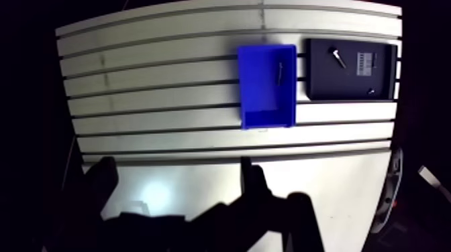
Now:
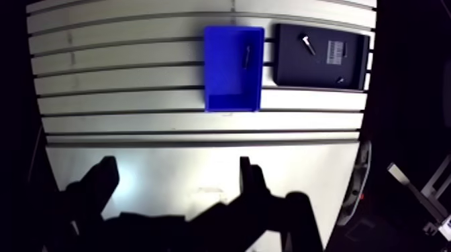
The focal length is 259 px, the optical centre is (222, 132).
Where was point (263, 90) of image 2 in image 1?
[297, 105]
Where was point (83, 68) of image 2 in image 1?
[117, 89]
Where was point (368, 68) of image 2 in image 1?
[397, 77]
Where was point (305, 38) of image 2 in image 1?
[335, 52]
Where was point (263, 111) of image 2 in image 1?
[298, 125]
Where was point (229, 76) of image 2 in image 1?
[263, 93]
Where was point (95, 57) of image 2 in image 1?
[129, 78]
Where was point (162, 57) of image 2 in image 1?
[197, 77]
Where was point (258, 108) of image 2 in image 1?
[293, 123]
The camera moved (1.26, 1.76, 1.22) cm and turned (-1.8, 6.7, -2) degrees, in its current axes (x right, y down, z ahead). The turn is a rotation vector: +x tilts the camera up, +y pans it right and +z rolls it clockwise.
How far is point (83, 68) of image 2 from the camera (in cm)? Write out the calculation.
Same point in image 1: (117, 89)
Lens distortion: too large to triangulate
Depth by eye ~ 48.7 cm
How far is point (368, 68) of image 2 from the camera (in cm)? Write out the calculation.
Same point in image 1: (397, 77)
Lens distortion: too large to triangulate
Depth by eye ~ 51.0 cm
